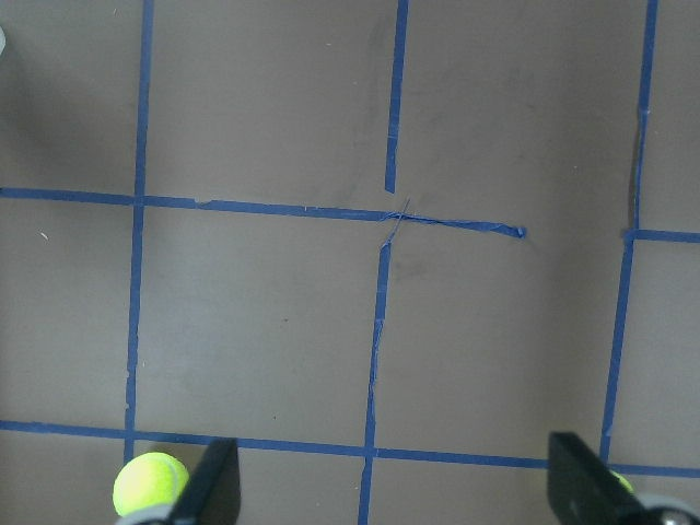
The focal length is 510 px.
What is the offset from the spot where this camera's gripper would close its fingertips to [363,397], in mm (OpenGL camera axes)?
(0, -76, -350)

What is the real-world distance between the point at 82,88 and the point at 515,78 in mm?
417

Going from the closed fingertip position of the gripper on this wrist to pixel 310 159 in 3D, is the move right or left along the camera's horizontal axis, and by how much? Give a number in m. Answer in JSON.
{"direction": "left", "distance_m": 0.052}

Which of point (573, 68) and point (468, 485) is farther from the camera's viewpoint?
point (468, 485)

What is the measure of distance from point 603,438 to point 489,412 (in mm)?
119

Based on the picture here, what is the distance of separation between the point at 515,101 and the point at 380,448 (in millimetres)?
368

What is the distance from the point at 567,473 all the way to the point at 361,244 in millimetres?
377

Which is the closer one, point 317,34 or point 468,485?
point 317,34

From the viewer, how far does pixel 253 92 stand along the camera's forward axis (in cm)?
48.9

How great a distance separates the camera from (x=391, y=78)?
48.7 centimetres

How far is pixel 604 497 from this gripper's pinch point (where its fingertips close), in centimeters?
6.6

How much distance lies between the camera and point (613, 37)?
1.579 ft

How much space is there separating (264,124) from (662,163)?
38.7 cm

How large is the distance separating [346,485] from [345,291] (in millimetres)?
199

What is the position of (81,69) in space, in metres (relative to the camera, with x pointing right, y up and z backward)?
(-0.260, 0.188, -0.488)

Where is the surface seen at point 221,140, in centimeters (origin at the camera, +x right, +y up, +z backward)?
(-12.6, 12.0, -49.2)

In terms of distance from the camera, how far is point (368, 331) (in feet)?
1.659

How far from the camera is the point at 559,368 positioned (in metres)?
0.507

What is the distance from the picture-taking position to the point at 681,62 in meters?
0.482

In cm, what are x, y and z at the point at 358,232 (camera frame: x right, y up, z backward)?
(0.7, 3.1, -49.8)

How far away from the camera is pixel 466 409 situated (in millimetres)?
510

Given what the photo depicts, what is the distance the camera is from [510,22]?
482 mm

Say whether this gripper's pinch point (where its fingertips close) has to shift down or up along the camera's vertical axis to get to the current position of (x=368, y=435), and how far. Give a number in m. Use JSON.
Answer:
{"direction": "down", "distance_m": 0.116}

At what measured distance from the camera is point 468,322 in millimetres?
504
